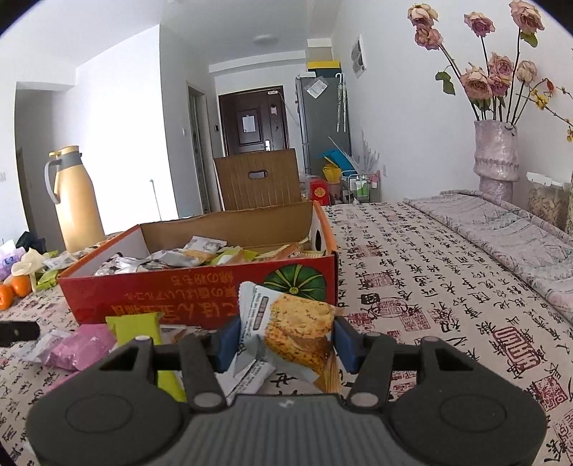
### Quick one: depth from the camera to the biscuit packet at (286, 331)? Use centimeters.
12.2 centimeters

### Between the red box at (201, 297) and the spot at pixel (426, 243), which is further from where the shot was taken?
the spot at pixel (426, 243)

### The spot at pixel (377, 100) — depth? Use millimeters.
1625 millimeters

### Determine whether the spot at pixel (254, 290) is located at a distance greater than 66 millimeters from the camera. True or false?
true

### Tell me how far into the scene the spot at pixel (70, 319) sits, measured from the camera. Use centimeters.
27.4 centimeters

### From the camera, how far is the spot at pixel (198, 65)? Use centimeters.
315.1 centimeters

